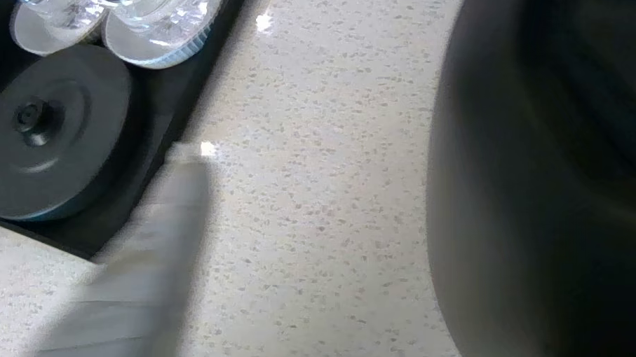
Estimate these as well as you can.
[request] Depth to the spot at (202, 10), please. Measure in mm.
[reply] 321 mm
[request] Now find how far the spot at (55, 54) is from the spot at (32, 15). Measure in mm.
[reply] 69 mm
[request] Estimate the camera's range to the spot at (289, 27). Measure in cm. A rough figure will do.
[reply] 32 cm
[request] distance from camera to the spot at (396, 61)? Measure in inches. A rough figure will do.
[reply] 11 in
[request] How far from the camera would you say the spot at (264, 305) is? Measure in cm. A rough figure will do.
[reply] 24 cm
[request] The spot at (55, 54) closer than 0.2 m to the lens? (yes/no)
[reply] no
